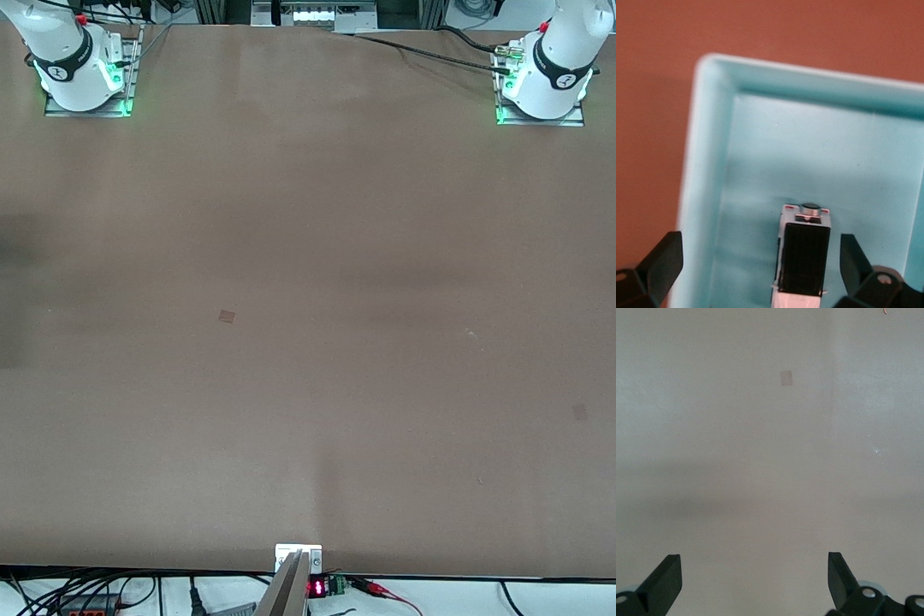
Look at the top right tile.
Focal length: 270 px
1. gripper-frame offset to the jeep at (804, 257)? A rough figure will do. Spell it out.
right by three centimetres, down by six centimetres and forward by eight centimetres
